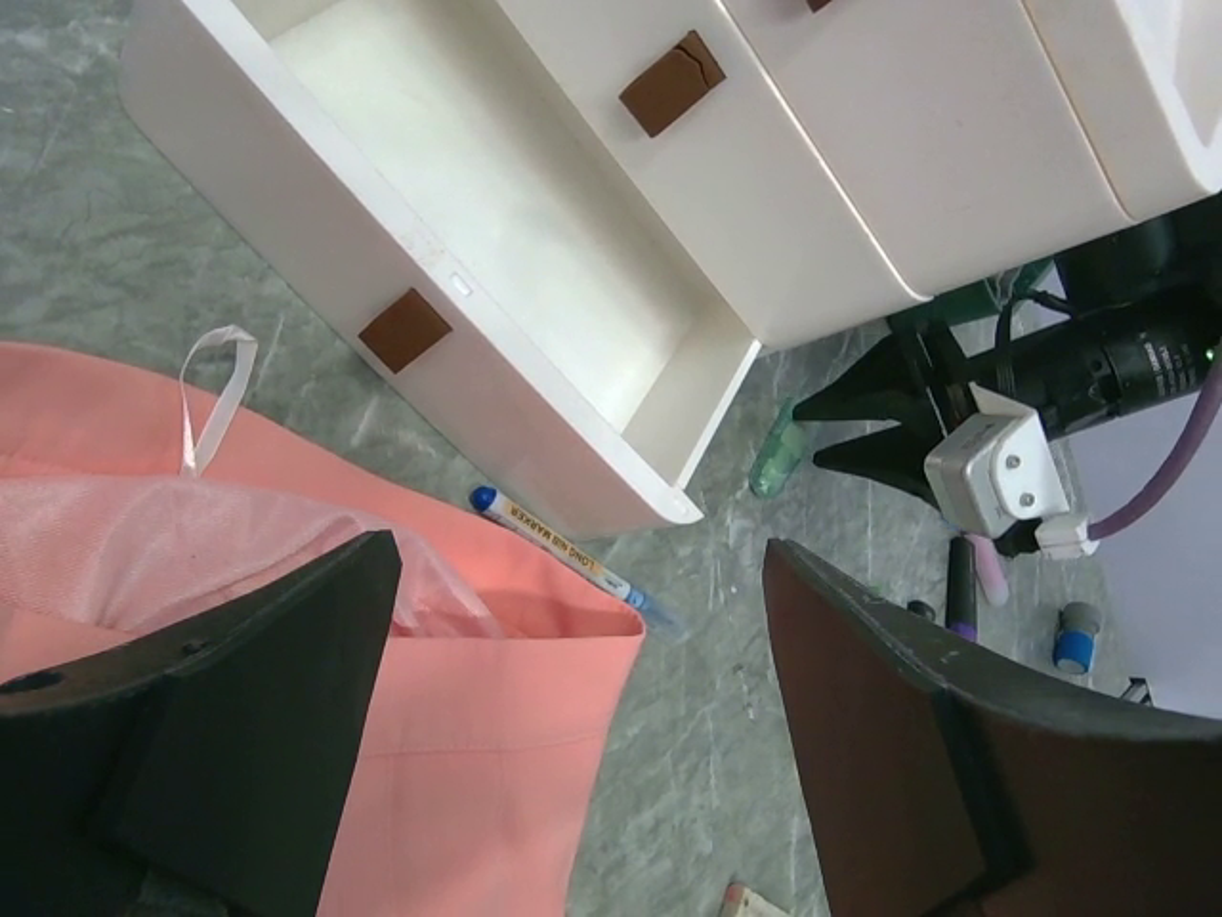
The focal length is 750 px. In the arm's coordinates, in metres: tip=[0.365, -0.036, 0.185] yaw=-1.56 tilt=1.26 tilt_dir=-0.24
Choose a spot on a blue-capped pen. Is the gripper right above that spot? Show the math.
Blue-capped pen: pixel (547, 539)
Spot straight below the gripper: (306, 610)
Error right in the image: about 0.098 m
Error up in the image: about 0.038 m
Image right, in the arm's axes = (cos(yaw), sin(yaw)) = (cos(-1.56), sin(-1.56)) = (0.011, -1.000)
Image up, in the arm's axes = (-sin(yaw), cos(yaw)) = (1.000, 0.011)
Move = error right * image right + error up * image up = 0.098 * (0.011, -1.000) + 0.038 * (1.000, 0.011) = (0.039, -0.098) m
Goal = tip + move = (0.365, -0.036) + (0.039, -0.098) = (0.404, -0.134) m
Length of the move = sqrt(0.039^2 + (-0.098)^2) = 0.105 m
Lined up (within 0.02 m)? 0.105 >= 0.02, so no
